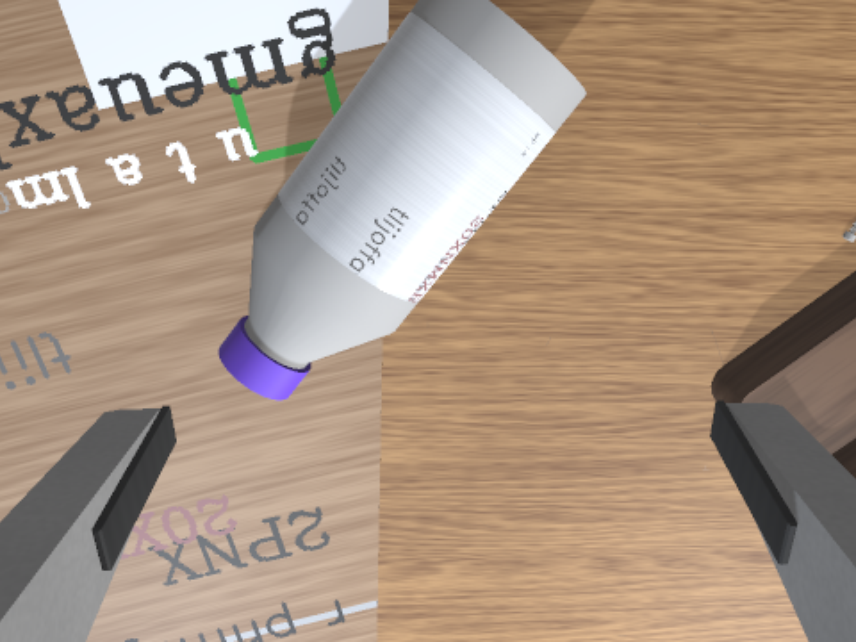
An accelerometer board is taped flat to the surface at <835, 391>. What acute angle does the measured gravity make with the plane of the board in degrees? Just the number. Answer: 90
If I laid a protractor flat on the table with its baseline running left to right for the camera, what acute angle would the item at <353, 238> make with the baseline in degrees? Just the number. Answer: 52
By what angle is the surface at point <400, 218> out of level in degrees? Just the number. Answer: 4
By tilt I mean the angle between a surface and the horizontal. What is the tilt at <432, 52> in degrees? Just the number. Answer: 40
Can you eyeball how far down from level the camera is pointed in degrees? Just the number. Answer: 68
